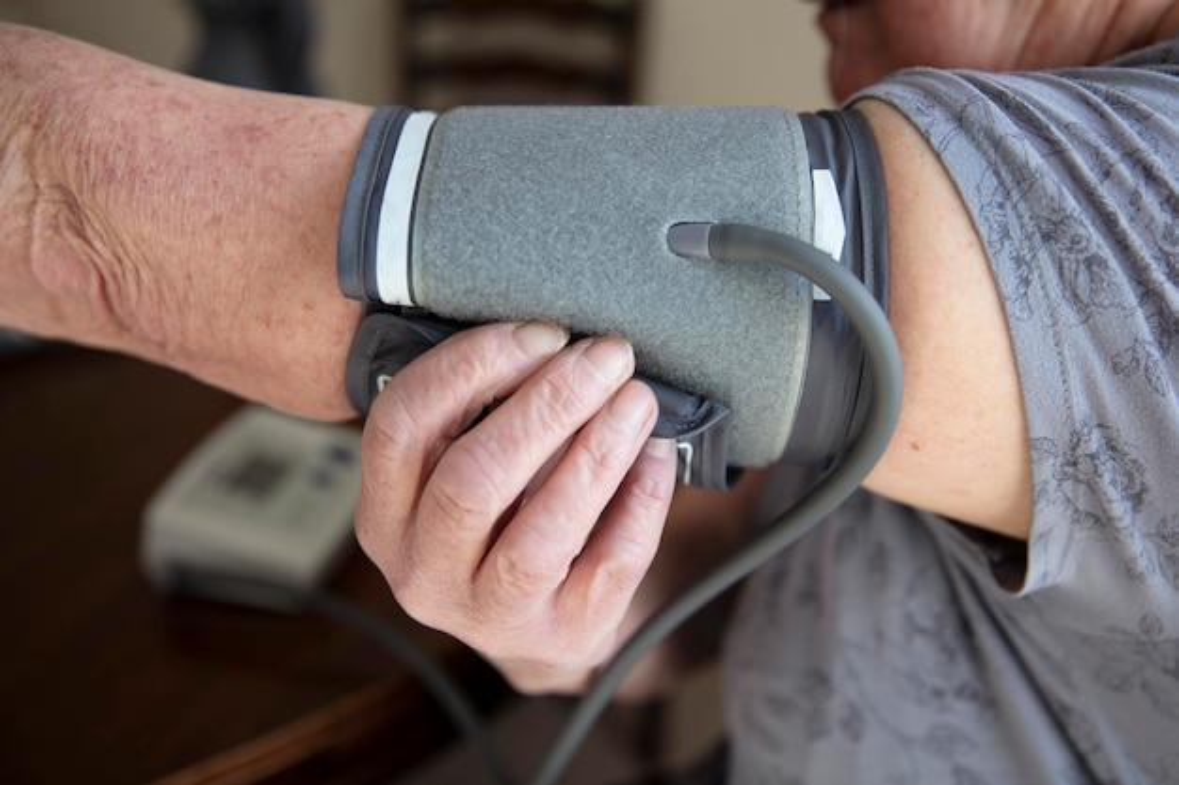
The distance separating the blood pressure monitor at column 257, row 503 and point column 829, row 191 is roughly 33 centimetres.
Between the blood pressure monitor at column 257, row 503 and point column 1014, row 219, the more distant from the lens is the blood pressure monitor at column 257, row 503.
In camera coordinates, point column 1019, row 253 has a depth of 34 centimetres.
